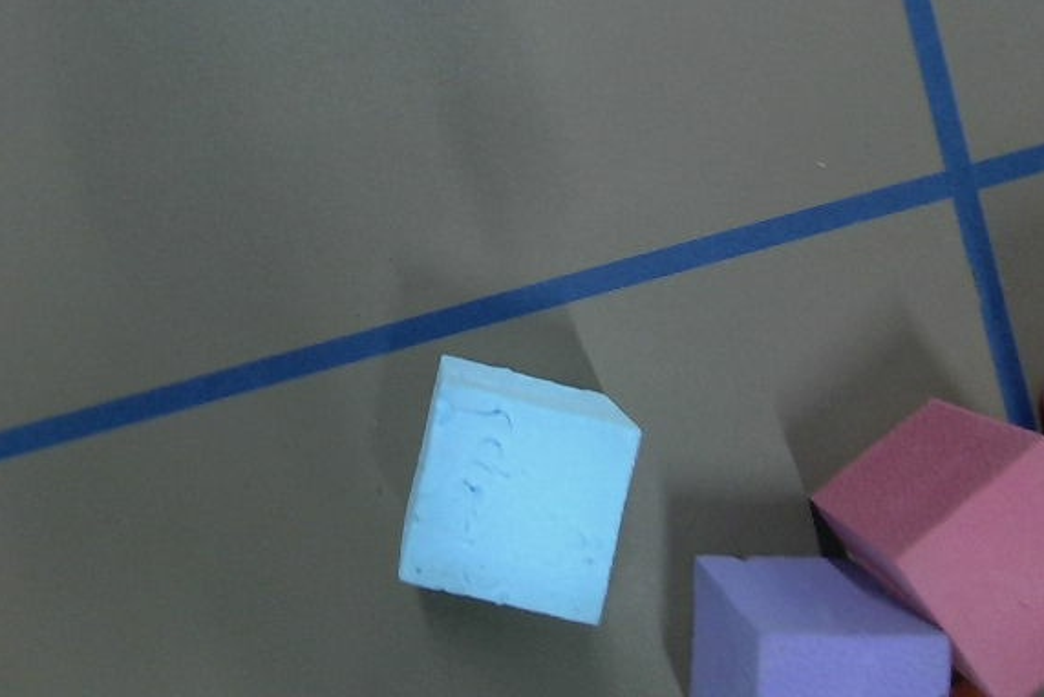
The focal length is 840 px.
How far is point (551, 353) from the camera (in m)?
0.285
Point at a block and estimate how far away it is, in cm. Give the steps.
Pixel: (525, 463)
Edges: (418, 467), (623, 513)
Size in pixels = √((623 - 418)² + (513 - 467)²) = 210 px
Actual size ≈ 5.8 cm
Depth = focal length · actual size / size in pixels = 840 · 5.8 / 210 = 23.2 cm
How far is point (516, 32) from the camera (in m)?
0.282
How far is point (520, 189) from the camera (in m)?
0.282
